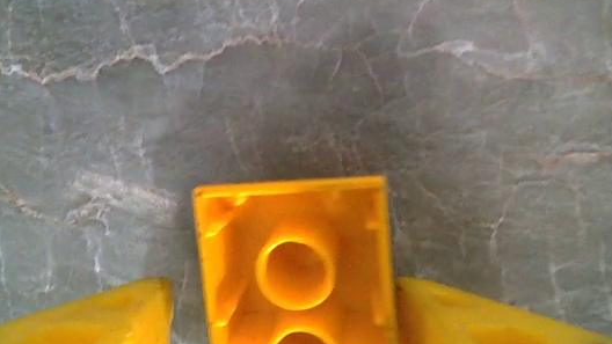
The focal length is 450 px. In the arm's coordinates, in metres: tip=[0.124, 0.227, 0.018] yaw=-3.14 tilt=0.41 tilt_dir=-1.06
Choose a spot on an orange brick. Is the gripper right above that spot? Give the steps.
Orange brick: at (293, 301)
Going straight down, the gripper lands at: (283, 299)
Error right in the image ≈ 0.004 m
Error up in the image ≈ 0.005 m
Image right, in the arm's axes = (cos(yaw), sin(yaw)) = (cos(-3.14), sin(-3.14)) = (-1.000, -0.002)
Image up, in the arm's axes = (-sin(yaw), cos(yaw)) = (0.002, -1.000)
Move = error right × image right + error up × image up = 0.004 × (-1.000, -0.002) + 0.005 × (0.002, -1.000) = (-0.004, -0.005) m
New position = tip + move = (0.124, 0.227) + (-0.004, -0.005) = (0.120, 0.222) m
Length of the move = √((-0.004)² + (-0.005)²) = 0.006 m
Lined up (within 0.02 m)? 0.006 < 0.02, so yes
